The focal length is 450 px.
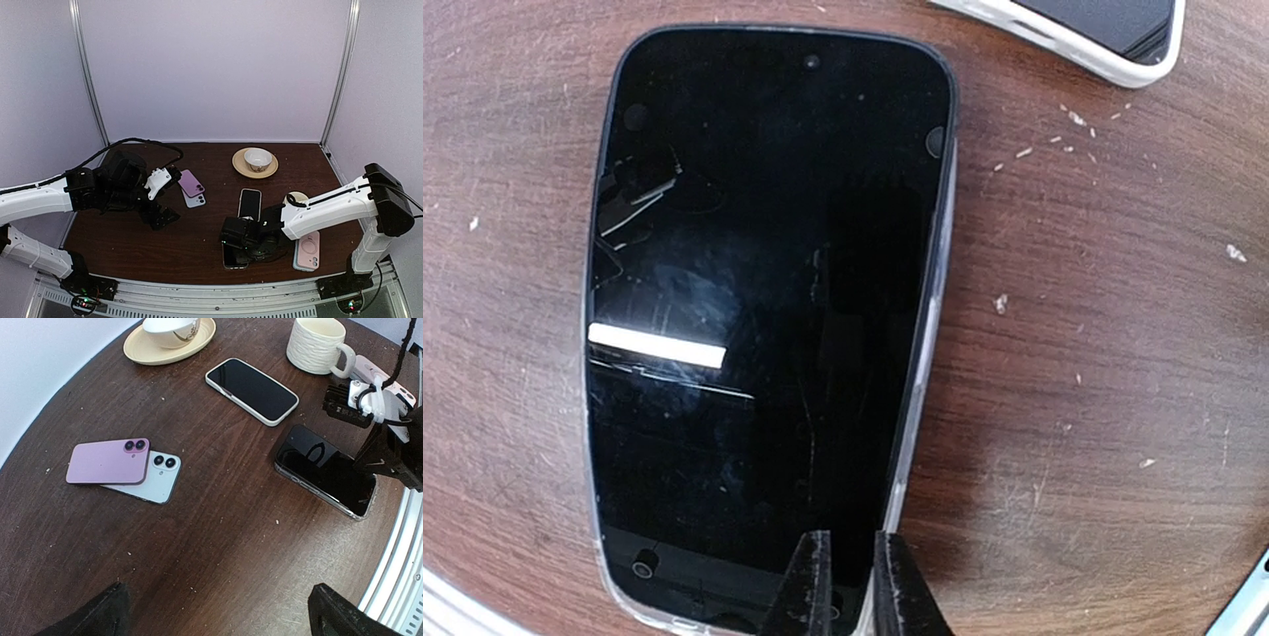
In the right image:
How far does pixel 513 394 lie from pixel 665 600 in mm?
74

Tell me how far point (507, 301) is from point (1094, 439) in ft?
0.537

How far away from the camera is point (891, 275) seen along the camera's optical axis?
9.2 cm

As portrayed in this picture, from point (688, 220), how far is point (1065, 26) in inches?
3.87

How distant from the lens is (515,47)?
9.4cm

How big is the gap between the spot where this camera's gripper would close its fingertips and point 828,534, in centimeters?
1.0

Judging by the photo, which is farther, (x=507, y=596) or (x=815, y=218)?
(x=507, y=596)

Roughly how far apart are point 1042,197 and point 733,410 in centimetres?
8.5

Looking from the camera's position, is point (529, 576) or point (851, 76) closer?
point (851, 76)

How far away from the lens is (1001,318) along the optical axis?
9.8 centimetres

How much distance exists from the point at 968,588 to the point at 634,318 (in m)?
0.111

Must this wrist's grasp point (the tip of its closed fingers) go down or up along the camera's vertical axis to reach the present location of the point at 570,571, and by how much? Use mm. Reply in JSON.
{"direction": "down", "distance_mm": 29}

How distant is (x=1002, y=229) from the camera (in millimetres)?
96

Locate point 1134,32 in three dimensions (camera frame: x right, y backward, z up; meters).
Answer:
(0.069, -0.080, 0.069)

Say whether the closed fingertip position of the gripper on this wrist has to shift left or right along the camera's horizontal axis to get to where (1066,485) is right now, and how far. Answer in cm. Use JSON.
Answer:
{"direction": "right", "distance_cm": 5.4}

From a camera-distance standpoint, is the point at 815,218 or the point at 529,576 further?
the point at 529,576

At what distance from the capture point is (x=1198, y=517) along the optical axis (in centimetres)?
10.2

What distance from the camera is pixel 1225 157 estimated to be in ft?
0.299

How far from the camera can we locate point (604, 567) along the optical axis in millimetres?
99

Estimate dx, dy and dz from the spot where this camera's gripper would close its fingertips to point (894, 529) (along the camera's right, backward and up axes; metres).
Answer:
(0.008, -0.007, 0.003)

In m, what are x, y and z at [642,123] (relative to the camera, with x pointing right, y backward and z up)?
(-0.049, -0.090, 0.044)

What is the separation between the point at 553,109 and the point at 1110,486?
18.4cm

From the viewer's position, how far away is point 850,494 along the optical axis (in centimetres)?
9.7

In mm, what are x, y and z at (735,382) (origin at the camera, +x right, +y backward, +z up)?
(-26, -95, -15)

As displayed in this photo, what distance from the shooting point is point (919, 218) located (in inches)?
3.58
